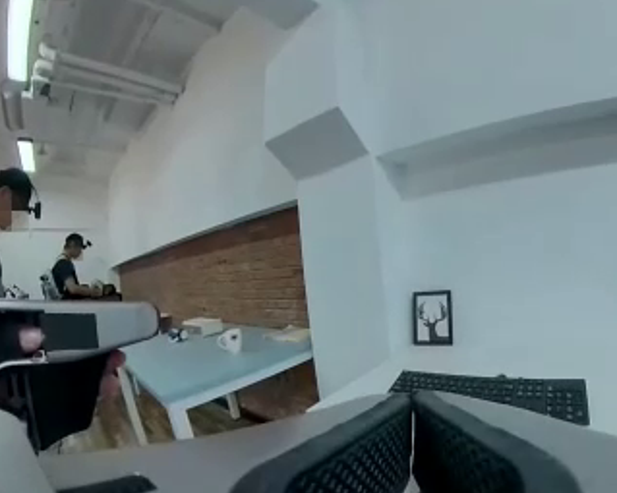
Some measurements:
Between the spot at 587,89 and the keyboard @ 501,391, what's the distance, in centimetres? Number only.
82
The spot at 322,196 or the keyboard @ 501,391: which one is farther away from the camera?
spot at 322,196
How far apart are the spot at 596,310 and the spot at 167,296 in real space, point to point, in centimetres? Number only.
351
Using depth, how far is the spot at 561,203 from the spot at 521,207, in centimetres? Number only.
13
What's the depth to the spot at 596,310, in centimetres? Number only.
57
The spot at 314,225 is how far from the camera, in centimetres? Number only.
120
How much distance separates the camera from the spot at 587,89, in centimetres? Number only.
48
